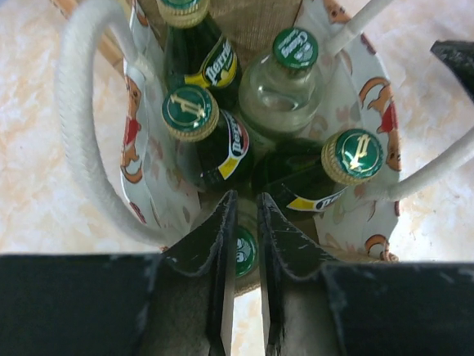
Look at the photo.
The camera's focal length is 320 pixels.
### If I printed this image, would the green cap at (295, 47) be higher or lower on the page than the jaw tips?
In the image, the green cap at (295, 47) appears higher than the jaw tips.

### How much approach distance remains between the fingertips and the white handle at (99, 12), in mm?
The fingertips would draw level with the white handle at (99, 12) after a forward move of 20 mm.

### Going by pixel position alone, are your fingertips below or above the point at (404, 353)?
The fingertips appear above the point at (404, 353) in the photo.

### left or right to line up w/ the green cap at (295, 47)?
The side of the gripper that the green cap at (295, 47) is on is the right.

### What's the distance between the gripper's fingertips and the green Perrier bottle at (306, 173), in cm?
Measured from the fingertips, the green Perrier bottle at (306, 173) is 6.1 cm away.

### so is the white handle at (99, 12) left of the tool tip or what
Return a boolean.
true

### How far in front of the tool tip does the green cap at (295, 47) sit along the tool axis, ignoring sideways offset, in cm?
Moving straight along its axis, the tool tip reaches the level of the green cap at (295, 47) after 8.4 cm.

